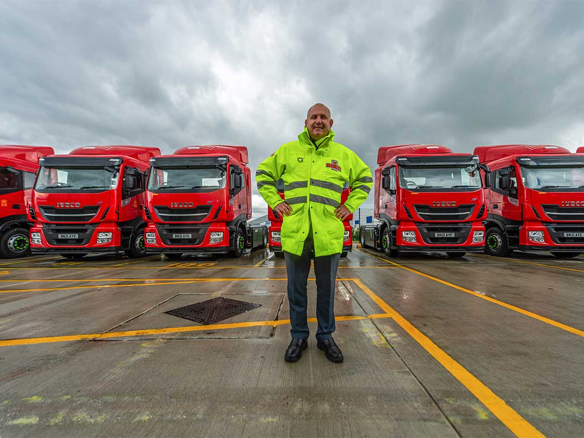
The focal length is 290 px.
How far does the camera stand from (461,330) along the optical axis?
8.44 feet

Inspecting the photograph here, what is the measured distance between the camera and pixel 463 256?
29.3 ft

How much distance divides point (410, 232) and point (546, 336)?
5322 millimetres

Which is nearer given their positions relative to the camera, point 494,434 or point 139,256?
point 494,434

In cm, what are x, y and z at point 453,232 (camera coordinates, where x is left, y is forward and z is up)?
(-428, 738, -35)

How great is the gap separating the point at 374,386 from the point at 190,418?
3.39 ft

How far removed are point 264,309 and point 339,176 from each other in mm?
1866

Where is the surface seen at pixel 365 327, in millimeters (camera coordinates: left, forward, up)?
(-701, 2675, -1026)

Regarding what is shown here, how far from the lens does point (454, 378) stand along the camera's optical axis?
1.77 m

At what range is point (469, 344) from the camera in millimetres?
2257

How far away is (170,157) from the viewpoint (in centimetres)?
797

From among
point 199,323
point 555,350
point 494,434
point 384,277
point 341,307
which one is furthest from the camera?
point 384,277

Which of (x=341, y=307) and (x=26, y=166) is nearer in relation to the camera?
(x=341, y=307)

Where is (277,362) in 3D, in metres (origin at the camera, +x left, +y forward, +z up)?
(0.10, 2.04, -1.02)

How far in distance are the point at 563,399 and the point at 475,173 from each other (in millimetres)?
7170

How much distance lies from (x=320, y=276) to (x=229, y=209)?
20.3 ft

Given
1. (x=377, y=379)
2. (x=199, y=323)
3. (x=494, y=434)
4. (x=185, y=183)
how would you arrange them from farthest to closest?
(x=185, y=183) → (x=199, y=323) → (x=377, y=379) → (x=494, y=434)

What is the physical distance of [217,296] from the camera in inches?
155

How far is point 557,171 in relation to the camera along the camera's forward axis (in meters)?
7.55

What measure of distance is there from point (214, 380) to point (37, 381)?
1.11 meters

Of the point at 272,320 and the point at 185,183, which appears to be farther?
the point at 185,183

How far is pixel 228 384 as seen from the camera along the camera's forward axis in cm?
177

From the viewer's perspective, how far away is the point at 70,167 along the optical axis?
8.11 metres
